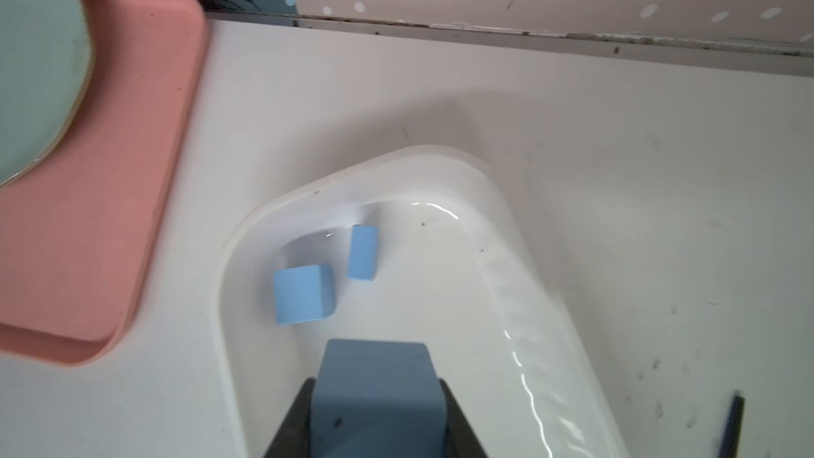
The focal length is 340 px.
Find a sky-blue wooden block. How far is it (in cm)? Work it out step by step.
Pixel: (378, 404)
Opposite edges: (310, 422), (445, 427)
Size in the image = √((445 - 310)² + (427 - 422)²) = 135 px
True size ≈ 3.1 cm
Distance from the camera = focal length · true size / size in the image = 340 · 3.1 / 135 = 7.8 cm
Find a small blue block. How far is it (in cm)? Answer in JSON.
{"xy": [302, 284], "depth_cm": 19.8}
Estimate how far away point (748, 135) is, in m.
0.229
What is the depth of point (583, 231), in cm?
22.4
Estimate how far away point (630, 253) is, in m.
0.220
